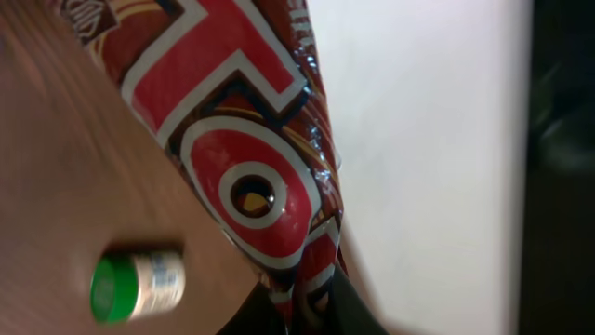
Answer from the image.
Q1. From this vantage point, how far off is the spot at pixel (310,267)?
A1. 7.2 centimetres.

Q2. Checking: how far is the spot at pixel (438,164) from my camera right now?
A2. 53.0 centimetres.

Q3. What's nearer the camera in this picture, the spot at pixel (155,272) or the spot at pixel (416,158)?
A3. The spot at pixel (155,272).

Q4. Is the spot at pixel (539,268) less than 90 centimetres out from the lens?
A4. Yes.

